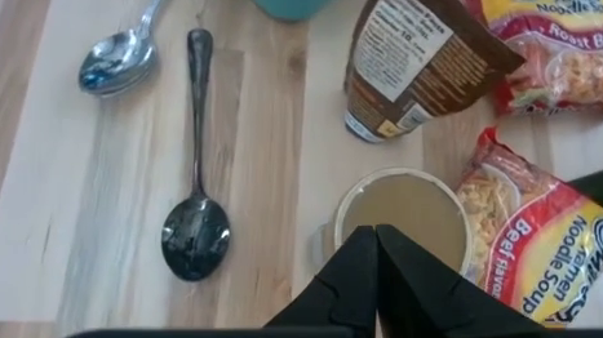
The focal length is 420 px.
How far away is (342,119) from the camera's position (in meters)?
0.294

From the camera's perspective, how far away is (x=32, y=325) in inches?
9.60

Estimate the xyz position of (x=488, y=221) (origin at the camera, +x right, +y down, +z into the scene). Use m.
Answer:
(0.112, 0.031, 0.241)

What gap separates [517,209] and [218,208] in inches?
7.10

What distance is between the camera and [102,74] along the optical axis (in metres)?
0.263

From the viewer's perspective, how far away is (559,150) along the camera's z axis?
30.5 cm

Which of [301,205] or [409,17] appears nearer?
[409,17]

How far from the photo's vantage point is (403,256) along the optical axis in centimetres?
8.3

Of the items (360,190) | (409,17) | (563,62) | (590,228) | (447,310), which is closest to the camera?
(447,310)

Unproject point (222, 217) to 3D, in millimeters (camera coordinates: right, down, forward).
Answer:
(-47, 29, 257)

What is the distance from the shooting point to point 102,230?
260mm

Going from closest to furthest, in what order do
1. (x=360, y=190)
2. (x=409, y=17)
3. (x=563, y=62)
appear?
(x=360, y=190)
(x=409, y=17)
(x=563, y=62)

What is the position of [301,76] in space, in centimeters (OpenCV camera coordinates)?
(0.1, -6.6, 30.0)

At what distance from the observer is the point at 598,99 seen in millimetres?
278

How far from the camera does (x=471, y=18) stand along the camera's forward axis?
18.4cm

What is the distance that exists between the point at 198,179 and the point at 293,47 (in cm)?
11.7

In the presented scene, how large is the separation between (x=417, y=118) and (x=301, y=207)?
94 mm

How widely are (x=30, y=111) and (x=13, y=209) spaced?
0.061 metres

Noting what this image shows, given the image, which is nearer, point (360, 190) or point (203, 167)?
point (360, 190)

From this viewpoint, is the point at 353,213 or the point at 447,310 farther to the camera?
the point at 353,213

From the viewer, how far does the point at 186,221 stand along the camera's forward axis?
0.247 metres

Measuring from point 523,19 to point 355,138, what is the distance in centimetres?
14.5

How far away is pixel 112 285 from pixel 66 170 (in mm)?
76
